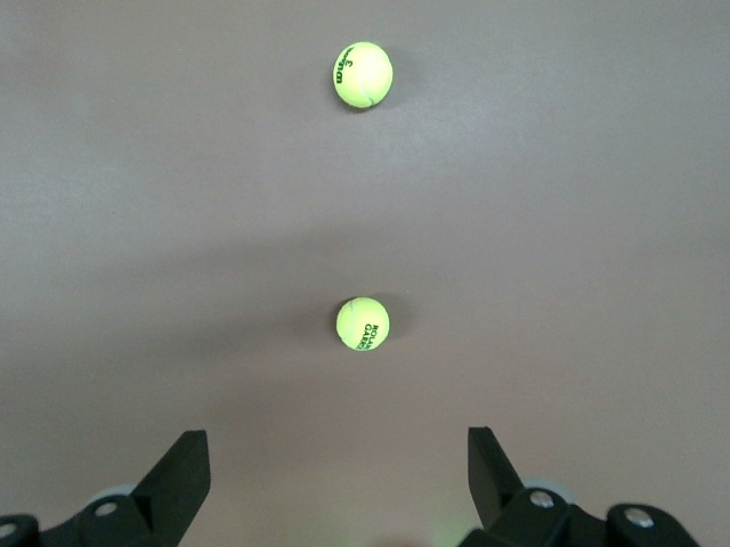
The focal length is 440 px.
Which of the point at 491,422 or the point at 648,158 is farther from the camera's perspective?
the point at 491,422

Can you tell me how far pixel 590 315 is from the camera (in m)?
0.607

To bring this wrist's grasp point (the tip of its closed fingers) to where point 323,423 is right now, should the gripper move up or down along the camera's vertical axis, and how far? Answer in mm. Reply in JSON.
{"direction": "down", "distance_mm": 156}

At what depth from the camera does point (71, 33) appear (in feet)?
1.713

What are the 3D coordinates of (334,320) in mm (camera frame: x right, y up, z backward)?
(-45, -62, -607)

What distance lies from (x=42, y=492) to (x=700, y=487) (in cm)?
100.4

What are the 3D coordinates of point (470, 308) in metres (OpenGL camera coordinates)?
(0.141, -0.045, -0.603)

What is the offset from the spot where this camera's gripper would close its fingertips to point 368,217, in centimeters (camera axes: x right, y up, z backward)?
(1.3, 13.6, -41.1)

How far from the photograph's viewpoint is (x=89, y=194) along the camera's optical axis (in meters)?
0.566

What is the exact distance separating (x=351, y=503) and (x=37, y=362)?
50.1 cm

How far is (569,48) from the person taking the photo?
20.81 inches

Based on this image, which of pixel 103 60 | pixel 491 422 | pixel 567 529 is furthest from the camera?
pixel 491 422

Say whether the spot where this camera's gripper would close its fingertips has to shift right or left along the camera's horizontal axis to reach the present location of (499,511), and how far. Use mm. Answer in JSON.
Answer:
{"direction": "right", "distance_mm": 46}

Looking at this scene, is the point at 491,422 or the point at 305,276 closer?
the point at 305,276

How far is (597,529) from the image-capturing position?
0.328 ft

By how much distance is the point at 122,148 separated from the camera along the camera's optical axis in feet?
1.814

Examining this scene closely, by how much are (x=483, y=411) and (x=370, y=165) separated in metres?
0.384

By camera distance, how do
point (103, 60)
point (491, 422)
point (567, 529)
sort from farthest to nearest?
1. point (491, 422)
2. point (103, 60)
3. point (567, 529)

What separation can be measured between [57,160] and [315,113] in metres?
0.334

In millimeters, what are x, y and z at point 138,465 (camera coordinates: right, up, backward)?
(-344, -286, -657)

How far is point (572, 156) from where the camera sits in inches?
21.96

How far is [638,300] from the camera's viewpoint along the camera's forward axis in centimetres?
60.2

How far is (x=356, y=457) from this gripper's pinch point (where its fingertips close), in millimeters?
536

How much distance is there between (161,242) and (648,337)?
0.680 metres

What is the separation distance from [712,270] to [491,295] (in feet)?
0.990

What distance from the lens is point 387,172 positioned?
0.562 m
